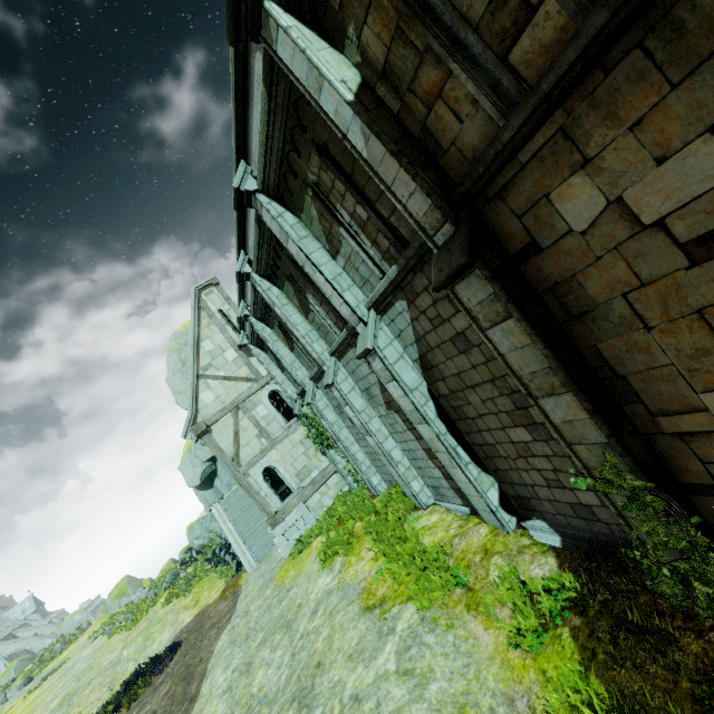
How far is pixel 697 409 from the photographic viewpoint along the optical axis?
381 cm

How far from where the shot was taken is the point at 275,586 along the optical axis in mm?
14984

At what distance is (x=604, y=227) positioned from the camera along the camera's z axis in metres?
3.60

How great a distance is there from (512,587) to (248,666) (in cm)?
919

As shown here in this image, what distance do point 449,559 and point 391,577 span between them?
6.24 ft

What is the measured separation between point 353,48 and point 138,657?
29010 mm

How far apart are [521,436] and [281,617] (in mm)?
10851

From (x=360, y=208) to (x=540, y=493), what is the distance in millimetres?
6187

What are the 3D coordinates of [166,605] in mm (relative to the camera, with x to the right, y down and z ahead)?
(-12313, 16068, 23109)

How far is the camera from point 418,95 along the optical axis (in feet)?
14.3

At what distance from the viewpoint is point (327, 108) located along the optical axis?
4949 millimetres

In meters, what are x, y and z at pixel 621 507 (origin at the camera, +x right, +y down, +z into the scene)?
(3.21, 1.82, 4.33)

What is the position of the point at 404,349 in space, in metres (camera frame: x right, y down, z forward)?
(1.04, -0.16, 7.81)

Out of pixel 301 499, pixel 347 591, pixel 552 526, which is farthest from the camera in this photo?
pixel 301 499

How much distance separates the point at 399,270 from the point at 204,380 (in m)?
14.4

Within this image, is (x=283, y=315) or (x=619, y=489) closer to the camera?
(x=619, y=489)

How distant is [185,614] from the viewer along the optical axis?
837 inches

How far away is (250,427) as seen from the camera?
17766 millimetres

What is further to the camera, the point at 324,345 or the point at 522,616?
the point at 324,345

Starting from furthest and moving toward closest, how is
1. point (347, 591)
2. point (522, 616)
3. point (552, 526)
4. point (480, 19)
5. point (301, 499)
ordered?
1. point (301, 499)
2. point (347, 591)
3. point (552, 526)
4. point (522, 616)
5. point (480, 19)

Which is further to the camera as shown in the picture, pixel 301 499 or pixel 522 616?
pixel 301 499

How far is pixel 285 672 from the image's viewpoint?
902 centimetres

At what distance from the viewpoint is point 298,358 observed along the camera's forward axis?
1461 centimetres
